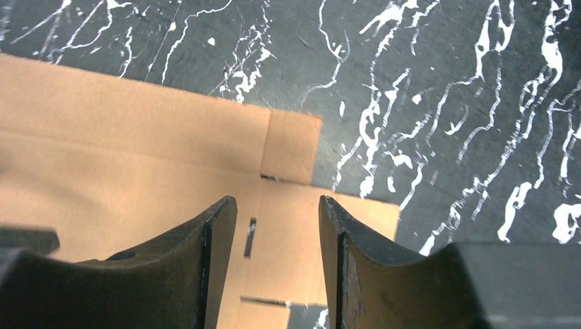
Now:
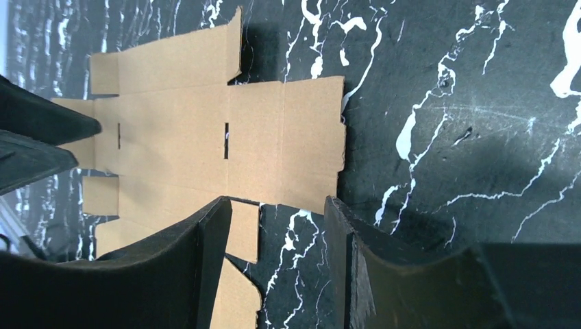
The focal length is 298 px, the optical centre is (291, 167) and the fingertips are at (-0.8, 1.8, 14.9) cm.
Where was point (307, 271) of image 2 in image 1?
out of view
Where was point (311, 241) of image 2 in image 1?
out of view
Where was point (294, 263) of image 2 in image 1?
out of view
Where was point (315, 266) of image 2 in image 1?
out of view
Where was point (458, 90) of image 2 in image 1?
[461, 227]
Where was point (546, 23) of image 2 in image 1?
[502, 199]
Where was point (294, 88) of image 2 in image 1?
[350, 203]
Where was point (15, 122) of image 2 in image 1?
out of view
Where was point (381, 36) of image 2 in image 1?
[421, 178]
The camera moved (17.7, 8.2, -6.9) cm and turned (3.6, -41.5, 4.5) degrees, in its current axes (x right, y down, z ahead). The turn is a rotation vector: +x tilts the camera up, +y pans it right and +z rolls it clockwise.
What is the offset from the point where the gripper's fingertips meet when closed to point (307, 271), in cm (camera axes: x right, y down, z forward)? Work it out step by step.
In image 1: out of view, so can't triangulate
Depth ≈ 20.8 cm
Right of the camera = (x − centre x) × depth / focal length = (307 − 291) × 20.8 / 298 = 1.1 cm
Down from the camera = (y − centre y) × depth / focal length = (271 − 167) × 20.8 / 298 = 7.3 cm
Offset = (right, down, depth) − fingertips = (1.1, 7.3, 20.8) − (-0.8, 1.8, 14.9) = (1.9, 5.5, 5.9) cm
Between the fingers? no
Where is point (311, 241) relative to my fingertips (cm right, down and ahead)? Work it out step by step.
In image 1: out of view, so can't triangulate
Depth ≈ 20.6 cm
Right of the camera = (x − centre x) × depth / focal length = (311 − 291) × 20.6 / 298 = 1.4 cm
Down from the camera = (y − centre y) × depth / focal length = (241 − 167) × 20.6 / 298 = 5.1 cm
Offset = (right, down, depth) − fingertips = (1.4, 5.1, 20.6) − (-0.8, 1.8, 14.9) = (2.2, 3.3, 5.7) cm
Between the fingers? no
